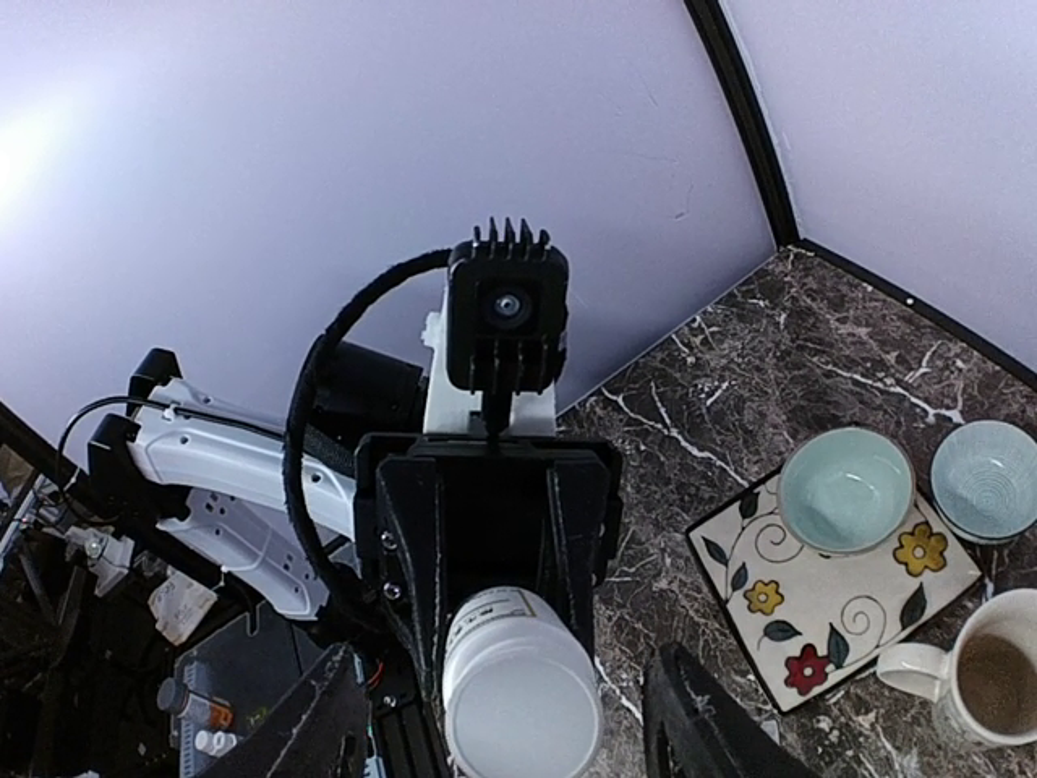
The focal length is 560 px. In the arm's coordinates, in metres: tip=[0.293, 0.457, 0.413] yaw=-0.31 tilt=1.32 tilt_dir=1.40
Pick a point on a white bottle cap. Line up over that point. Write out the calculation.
White bottle cap: pixel (520, 684)
Spot straight below the gripper: (505, 671)
Gap right in the picture: about 0.004 m
Gap up in the picture: about -0.004 m
Picture right, in the arm's axes = (cos(yaw), sin(yaw)) = (cos(-0.31), sin(-0.31)) = (0.952, -0.305)
Picture up, in the arm's axes = (-sin(yaw), cos(yaw)) = (0.305, 0.952)
Move = gap right * picture right + gap up * picture up = 0.004 * (0.952, -0.305) + (-0.004) * (0.305, 0.952) = (0.003, -0.005) m
Goal = tip + move = (0.293, 0.457) + (0.003, -0.005) = (0.296, 0.452) m
Length of the move = sqrt(0.003^2 + (-0.005)^2) = 0.006 m
Lined up before moving (within 0.02 m)? 0.006 < 0.02, so yes
